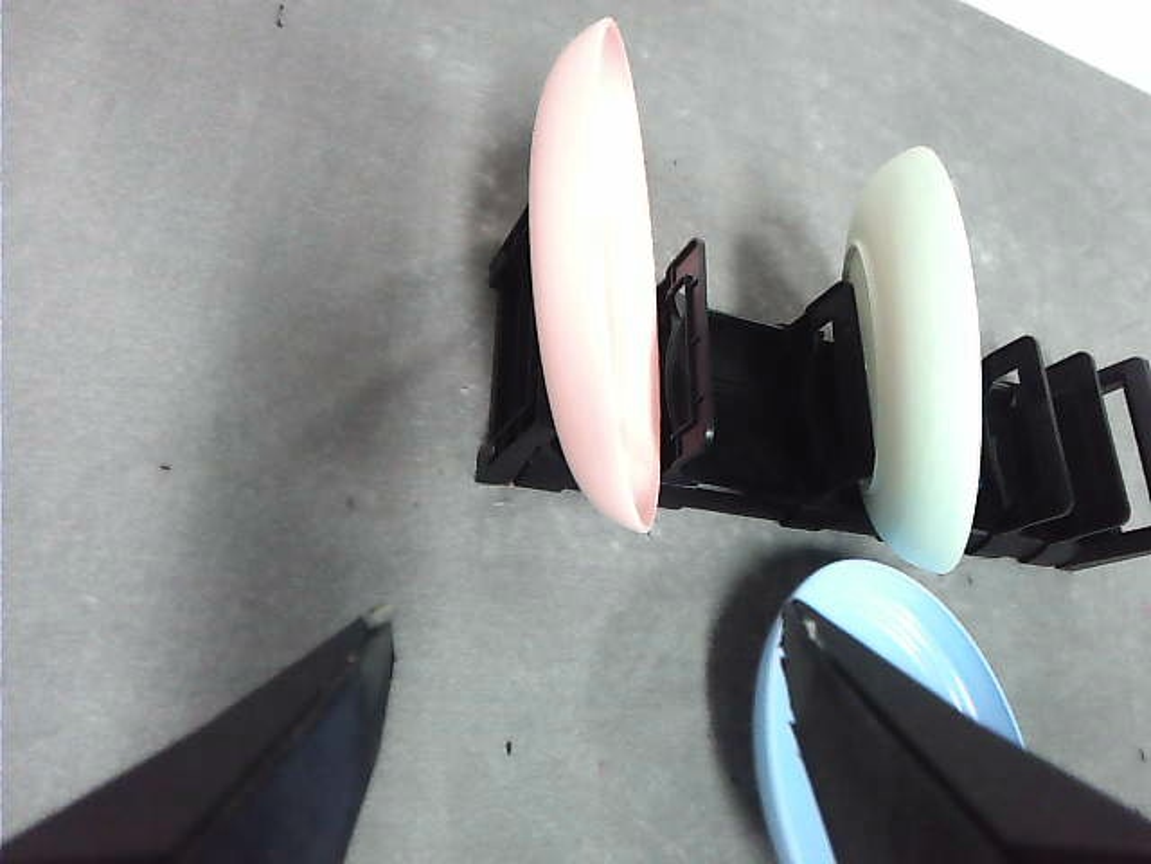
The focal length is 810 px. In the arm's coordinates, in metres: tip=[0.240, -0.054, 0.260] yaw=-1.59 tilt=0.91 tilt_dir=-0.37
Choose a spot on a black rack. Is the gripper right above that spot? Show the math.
Black rack: pixel (765, 409)
Spot straight below the gripper: (349, 772)
Gap right in the picture ≈ 0.195 m
Gap up in the picture ≈ 0.188 m
Picture right, in the arm's axes = (cos(yaw), sin(yaw)) = (cos(-1.59), sin(-1.59)) = (-0.019, -1.000)
Picture up, in the arm's axes = (-sin(yaw), cos(yaw)) = (1.000, -0.019)
Move = gap right × picture right + gap up × picture up = 0.195 × (-0.019, -1.000) + 0.188 × (1.000, -0.019) = (0.184, -0.199) m
Goal = tip + move = (0.240, -0.054) + (0.184, -0.199) = (0.424, -0.253) m
Distance to move = √(0.184² + (-0.199)²) = 0.271 m
Lined up (within 0.02 m)? 0.271 ≥ 0.02, so no
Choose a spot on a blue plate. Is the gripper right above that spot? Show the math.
Blue plate: pixel (869, 598)
Spot straight below the gripper: (349, 772)
Gap right in the picture ≈ 0.244 m
Gap up in the picture ≈ 0.087 m
Picture right, in the arm's axes = (cos(yaw), sin(yaw)) = (cos(-1.59), sin(-1.59)) = (-0.019, -1.000)
Picture up, in the arm's axes = (-sin(yaw), cos(yaw)) = (1.000, -0.019)
Move = gap right × picture right + gap up × picture up = 0.244 × (-0.019, -1.000) + 0.087 × (1.000, -0.019) = (0.082, -0.246) m
Goal = tip + move = (0.240, -0.054) + (0.082, -0.246) = (0.322, -0.300) m
Distance to move = √(0.082² + (-0.246)²) = 0.259 m
Lined up (within 0.02 m)? 0.259 ≥ 0.02, so no
